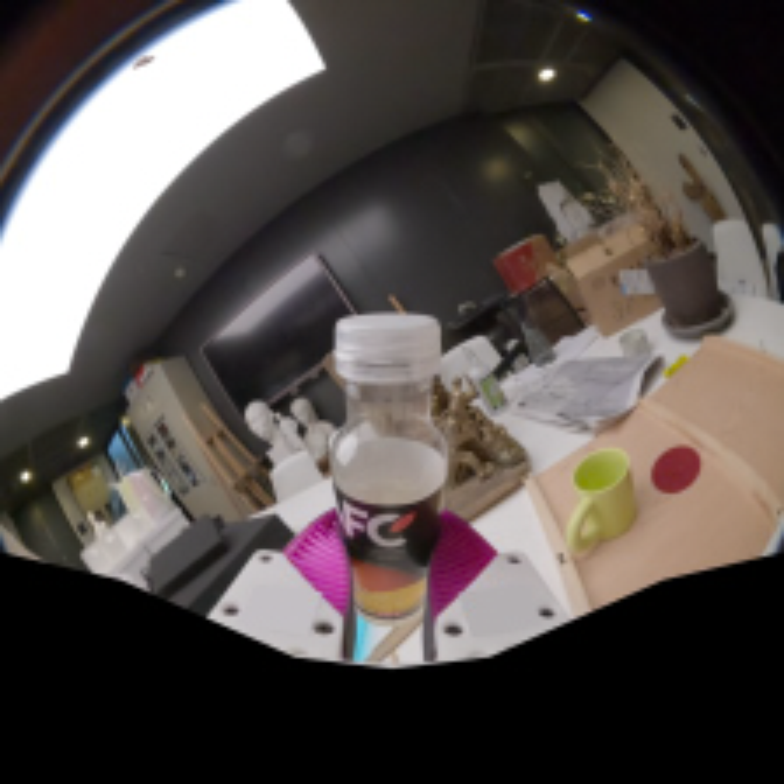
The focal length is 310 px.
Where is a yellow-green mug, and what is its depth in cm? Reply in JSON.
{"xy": [607, 509], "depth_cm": 26.4}
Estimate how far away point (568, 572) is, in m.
0.266
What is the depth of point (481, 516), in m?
0.505
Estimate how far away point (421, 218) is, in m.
2.300
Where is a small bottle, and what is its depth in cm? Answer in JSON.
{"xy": [386, 460], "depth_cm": 9.4}
